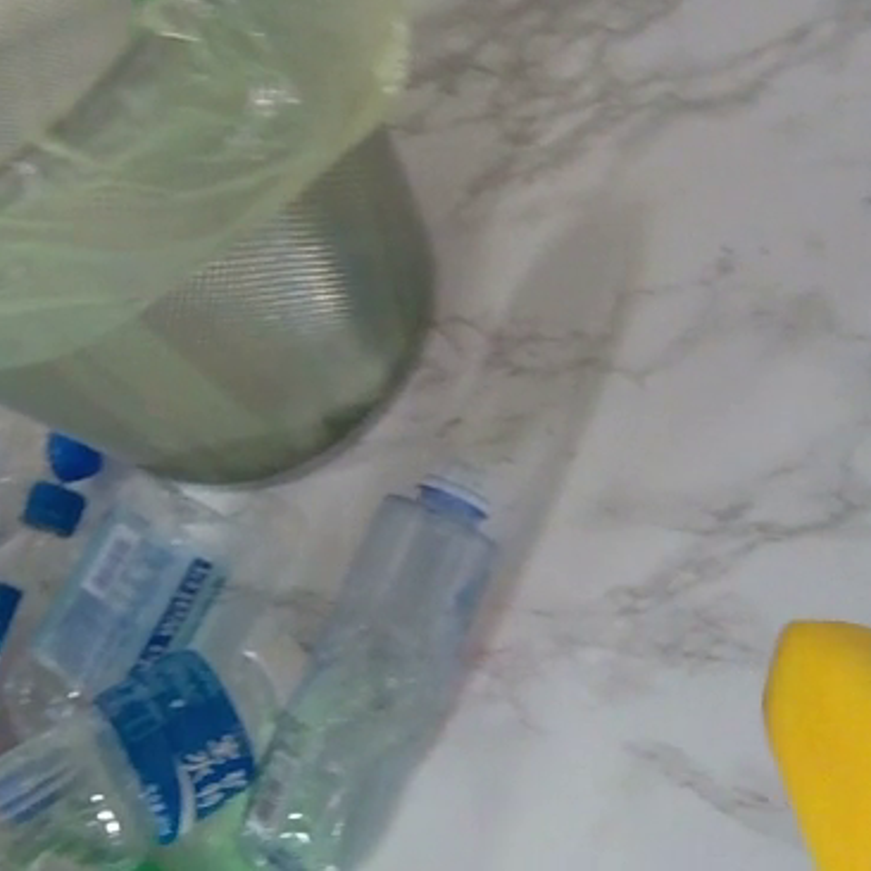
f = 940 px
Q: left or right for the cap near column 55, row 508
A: Left.
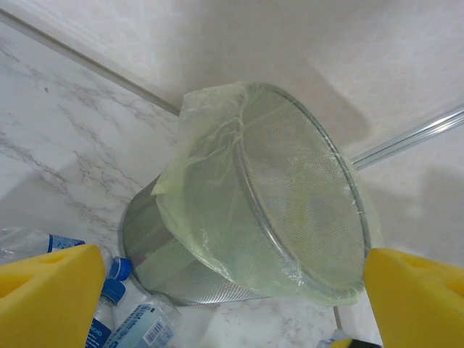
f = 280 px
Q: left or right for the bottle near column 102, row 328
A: Left.
